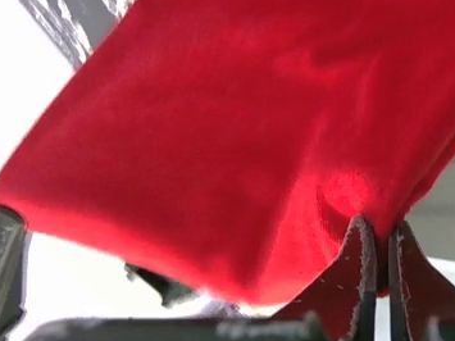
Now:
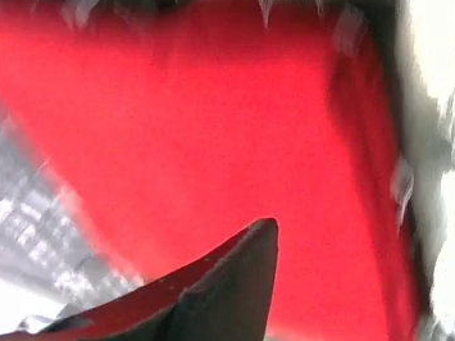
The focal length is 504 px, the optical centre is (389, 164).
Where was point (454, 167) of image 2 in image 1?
out of view
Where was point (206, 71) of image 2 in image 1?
out of view
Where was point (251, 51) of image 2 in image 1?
out of view
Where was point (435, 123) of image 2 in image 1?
out of view
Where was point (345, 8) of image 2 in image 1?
out of view
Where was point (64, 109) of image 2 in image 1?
out of view
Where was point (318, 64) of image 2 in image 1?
out of view
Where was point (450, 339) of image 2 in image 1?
out of view
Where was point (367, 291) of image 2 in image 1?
out of view
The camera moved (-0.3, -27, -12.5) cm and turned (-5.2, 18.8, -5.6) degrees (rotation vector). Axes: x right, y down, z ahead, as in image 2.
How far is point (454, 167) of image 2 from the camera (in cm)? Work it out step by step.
Same point in image 1: out of view, so can't triangulate
Depth ≈ 20.6 cm
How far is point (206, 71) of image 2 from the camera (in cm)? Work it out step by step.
Same point in image 1: out of view, so can't triangulate
Depth ≈ 17.9 cm
